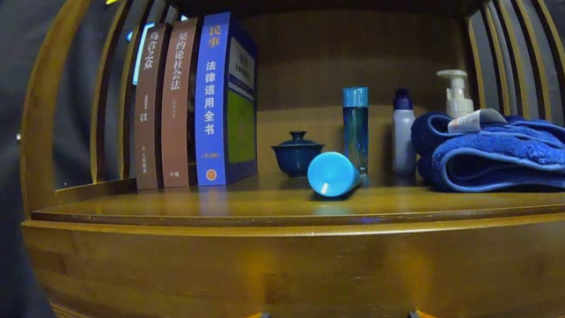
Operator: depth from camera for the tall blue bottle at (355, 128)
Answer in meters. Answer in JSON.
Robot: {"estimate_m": 0.411}
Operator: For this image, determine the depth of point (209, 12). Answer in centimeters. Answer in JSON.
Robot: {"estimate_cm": 51.2}
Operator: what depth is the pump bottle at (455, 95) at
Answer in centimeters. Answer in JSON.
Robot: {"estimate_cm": 38.7}
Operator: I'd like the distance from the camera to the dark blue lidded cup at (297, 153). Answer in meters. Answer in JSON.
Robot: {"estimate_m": 0.409}
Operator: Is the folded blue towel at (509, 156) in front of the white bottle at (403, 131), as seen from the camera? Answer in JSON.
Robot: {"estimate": true}
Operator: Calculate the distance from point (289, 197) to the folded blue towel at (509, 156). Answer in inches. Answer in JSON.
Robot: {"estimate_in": 7.1}
